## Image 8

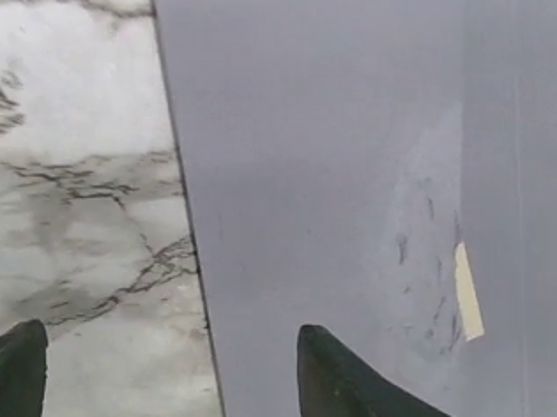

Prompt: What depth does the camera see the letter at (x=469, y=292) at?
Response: The range from the camera to the letter at (x=469, y=292) is 24.2 centimetres.

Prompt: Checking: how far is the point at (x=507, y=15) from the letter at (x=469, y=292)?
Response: distance from the point at (x=507, y=15) to the letter at (x=469, y=292) is roughly 9.0 centimetres

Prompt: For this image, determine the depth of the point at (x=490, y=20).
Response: As far as I can tell, the point at (x=490, y=20) is 22.5 centimetres from the camera.

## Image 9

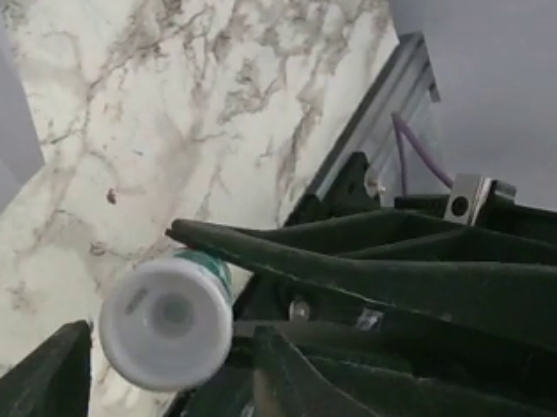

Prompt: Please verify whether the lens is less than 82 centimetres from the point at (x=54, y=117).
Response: yes

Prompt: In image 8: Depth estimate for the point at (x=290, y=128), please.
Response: In camera coordinates, the point at (x=290, y=128) has a depth of 20.5 centimetres.

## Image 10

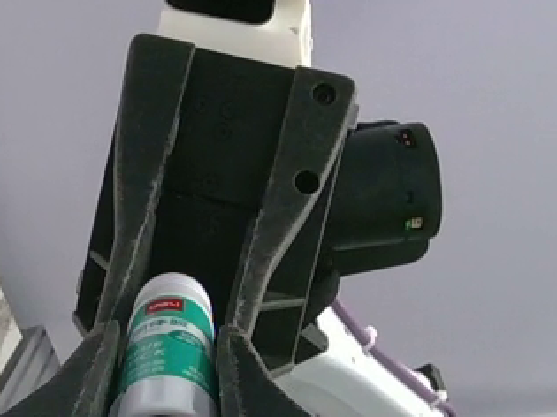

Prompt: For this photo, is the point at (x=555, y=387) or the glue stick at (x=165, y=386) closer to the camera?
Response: Between the point at (x=555, y=387) and the glue stick at (x=165, y=386), the one that comes first in depth is the glue stick at (x=165, y=386).

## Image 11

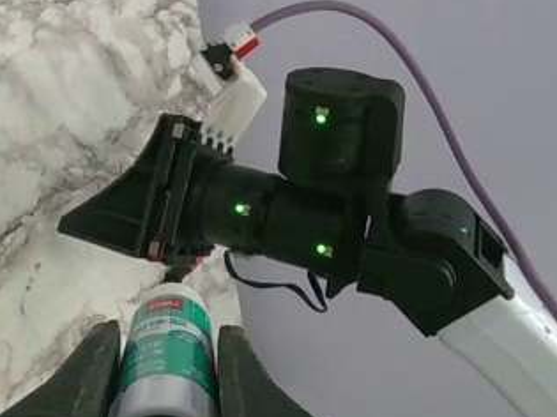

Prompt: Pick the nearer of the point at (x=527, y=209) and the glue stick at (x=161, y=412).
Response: Of the point at (x=527, y=209) and the glue stick at (x=161, y=412), the camera is closer to the glue stick at (x=161, y=412).

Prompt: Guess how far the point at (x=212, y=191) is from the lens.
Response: Measured from the camera, the point at (x=212, y=191) is 45.6 centimetres away.

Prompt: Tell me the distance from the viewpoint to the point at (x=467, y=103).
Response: The camera depth at the point at (x=467, y=103) is 78.5 centimetres.

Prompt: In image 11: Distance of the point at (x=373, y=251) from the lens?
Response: The camera depth at the point at (x=373, y=251) is 41.7 centimetres.

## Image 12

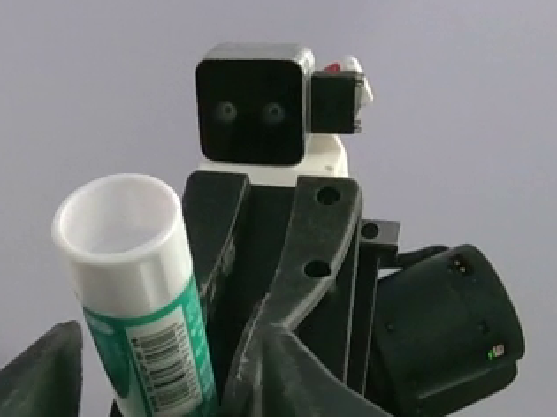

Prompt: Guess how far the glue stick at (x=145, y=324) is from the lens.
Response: Measured from the camera, the glue stick at (x=145, y=324) is 11.0 centimetres away.

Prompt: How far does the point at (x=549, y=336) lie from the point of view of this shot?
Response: The point at (x=549, y=336) appears at a camera distance of 77.2 centimetres.

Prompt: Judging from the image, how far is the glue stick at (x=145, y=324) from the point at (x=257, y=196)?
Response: The estimated distance from the point at (x=257, y=196) to the glue stick at (x=145, y=324) is 13.8 centimetres.

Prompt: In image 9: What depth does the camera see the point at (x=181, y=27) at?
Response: The distance between the lens and the point at (x=181, y=27) is 47.2 centimetres.

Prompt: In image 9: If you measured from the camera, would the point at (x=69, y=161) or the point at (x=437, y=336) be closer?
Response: Between the point at (x=69, y=161) and the point at (x=437, y=336), the one that comes first in depth is the point at (x=437, y=336).

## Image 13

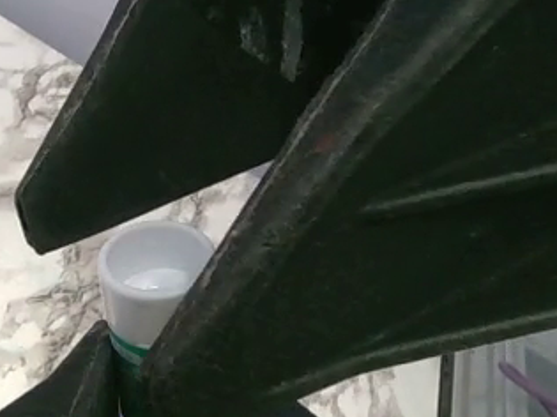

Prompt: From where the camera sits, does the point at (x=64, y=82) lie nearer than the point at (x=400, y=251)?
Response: no

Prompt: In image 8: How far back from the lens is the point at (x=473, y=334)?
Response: The point at (x=473, y=334) appears at a camera distance of 24.6 centimetres.

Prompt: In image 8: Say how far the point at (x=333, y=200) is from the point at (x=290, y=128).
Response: The direct distance between the point at (x=333, y=200) and the point at (x=290, y=128) works out to 2.7 centimetres.

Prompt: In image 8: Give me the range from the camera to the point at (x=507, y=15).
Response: Looking through the camera, the point at (x=507, y=15) is about 22.7 centimetres away.

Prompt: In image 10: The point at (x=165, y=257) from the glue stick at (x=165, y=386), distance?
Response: The distance of the point at (x=165, y=257) from the glue stick at (x=165, y=386) is about 13.6 centimetres.

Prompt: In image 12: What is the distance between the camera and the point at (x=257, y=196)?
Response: Seen from the camera, the point at (x=257, y=196) lies at a depth of 24.5 centimetres.

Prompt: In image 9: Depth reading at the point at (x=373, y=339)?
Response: The distance between the camera and the point at (x=373, y=339) comes out to 16.3 centimetres.

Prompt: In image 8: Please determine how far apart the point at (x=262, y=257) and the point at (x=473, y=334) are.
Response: The distance from the point at (x=262, y=257) to the point at (x=473, y=334) is 8.6 centimetres.

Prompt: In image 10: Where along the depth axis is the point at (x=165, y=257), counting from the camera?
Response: The camera sees the point at (x=165, y=257) at a depth of 24.2 centimetres.

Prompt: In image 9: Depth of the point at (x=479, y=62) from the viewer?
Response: The point at (x=479, y=62) lies at roughly 81.8 centimetres from the camera.

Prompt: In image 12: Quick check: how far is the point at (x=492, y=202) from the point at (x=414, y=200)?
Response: A string stretched from the point at (x=492, y=202) to the point at (x=414, y=200) would measure 7.8 centimetres.

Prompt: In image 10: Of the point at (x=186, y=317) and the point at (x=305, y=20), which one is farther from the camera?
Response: Out of the point at (x=305, y=20) and the point at (x=186, y=317), the one further from the camera is the point at (x=305, y=20).

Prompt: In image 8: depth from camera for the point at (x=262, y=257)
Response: The image puts the point at (x=262, y=257) at a depth of 20.9 centimetres.

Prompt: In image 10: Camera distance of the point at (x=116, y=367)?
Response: The camera depth at the point at (x=116, y=367) is 12.6 centimetres.

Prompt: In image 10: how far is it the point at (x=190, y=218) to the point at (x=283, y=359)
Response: Straight-line distance, the point at (x=190, y=218) to the point at (x=283, y=359): 5.9 centimetres.

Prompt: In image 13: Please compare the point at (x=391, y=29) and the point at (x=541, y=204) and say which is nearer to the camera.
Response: Weighing the point at (x=391, y=29) against the point at (x=541, y=204) for camera distance, the nearer is the point at (x=391, y=29).

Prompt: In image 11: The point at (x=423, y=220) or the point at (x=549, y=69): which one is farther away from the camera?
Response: Between the point at (x=423, y=220) and the point at (x=549, y=69), the object deeper in the scene is the point at (x=549, y=69).

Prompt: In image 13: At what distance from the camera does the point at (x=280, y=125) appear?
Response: The point at (x=280, y=125) lies at roughly 15.3 centimetres from the camera.

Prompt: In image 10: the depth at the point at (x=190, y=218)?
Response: The estimated depth of the point at (x=190, y=218) from the camera is 24.3 centimetres.

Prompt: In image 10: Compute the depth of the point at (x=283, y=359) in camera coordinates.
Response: Looking through the camera, the point at (x=283, y=359) is about 24.2 centimetres away.

